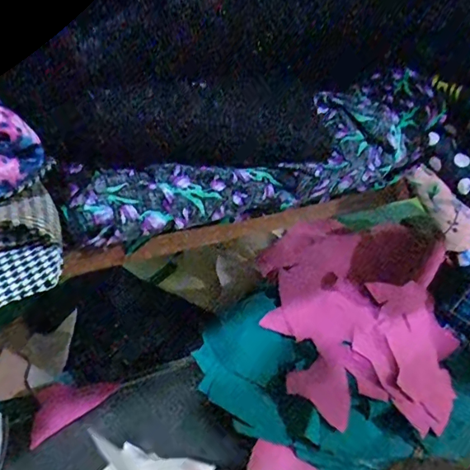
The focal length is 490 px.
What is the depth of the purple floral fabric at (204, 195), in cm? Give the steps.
Opposite edges: (63, 222), (444, 109)
True span ≈ 18.9 cm
Apparent span = √((444 - 63)² + (222 - 109)²) = 397 px
Distance = focal length · true span / apparent span = 490 · 18.9 / 397 = 23.3 cm
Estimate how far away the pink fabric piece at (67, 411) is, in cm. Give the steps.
Opposite edges: (29, 445), (120, 384)
True span ≈ 9.6 cm
Apparent span = √((120 - 29)² + (445 - 384)²) = 110 px
Distance = focal length · true span / apparent span = 490 · 9.6 / 110 = 42.8 cm
